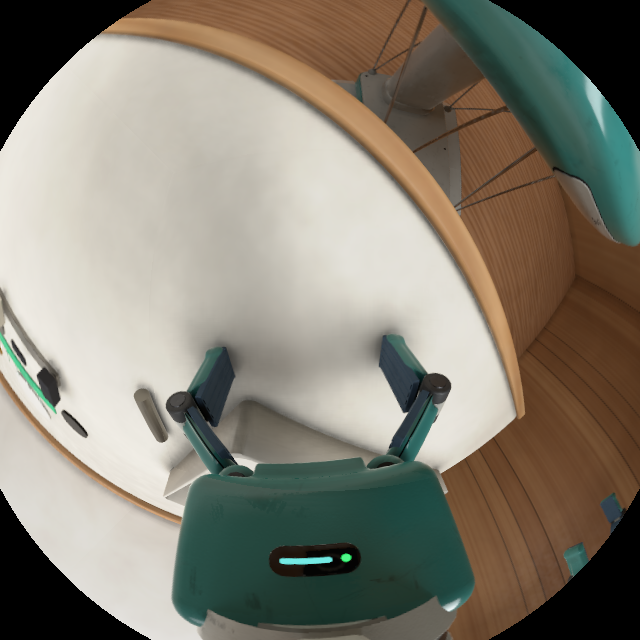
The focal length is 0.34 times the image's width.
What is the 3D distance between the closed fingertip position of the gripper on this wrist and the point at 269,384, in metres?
0.036

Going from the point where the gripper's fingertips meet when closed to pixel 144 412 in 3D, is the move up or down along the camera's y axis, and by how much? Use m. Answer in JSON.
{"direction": "down", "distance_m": 0.057}

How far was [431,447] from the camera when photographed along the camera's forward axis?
22.4 centimetres

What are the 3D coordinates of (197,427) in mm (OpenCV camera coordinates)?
(-50, 44, 72)

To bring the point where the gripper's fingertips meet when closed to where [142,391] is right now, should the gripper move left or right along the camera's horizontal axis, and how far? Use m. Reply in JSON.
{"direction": "left", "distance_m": 0.144}

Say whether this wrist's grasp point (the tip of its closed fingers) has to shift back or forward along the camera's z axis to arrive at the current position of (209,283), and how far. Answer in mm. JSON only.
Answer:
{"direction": "back", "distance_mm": 25}

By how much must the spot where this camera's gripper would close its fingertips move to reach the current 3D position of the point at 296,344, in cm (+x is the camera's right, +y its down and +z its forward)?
(-0.5, -0.8, -0.3)

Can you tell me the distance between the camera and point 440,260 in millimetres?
114

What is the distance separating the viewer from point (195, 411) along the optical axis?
7.9 centimetres

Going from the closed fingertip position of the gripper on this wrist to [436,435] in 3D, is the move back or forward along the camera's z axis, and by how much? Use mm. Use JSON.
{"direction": "forward", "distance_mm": 75}

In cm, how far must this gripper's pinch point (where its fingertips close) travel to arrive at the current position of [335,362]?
2.1

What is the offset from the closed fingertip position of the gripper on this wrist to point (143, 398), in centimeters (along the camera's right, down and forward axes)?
(-13.9, 4.3, -0.2)

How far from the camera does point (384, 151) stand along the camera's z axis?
0.260 ft

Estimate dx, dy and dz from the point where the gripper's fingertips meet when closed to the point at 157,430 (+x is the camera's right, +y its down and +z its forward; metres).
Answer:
(-0.146, 0.083, 0.015)

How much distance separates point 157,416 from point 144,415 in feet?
0.048

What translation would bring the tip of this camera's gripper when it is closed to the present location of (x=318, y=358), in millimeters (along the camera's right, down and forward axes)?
(8, 2, 4)

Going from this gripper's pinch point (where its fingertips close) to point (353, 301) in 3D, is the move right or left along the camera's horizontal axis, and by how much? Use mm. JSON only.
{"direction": "right", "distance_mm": 28}

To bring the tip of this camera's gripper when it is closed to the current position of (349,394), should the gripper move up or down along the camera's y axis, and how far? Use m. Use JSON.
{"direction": "down", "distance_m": 0.033}

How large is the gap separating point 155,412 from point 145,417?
12mm

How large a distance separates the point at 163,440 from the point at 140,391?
6.4cm
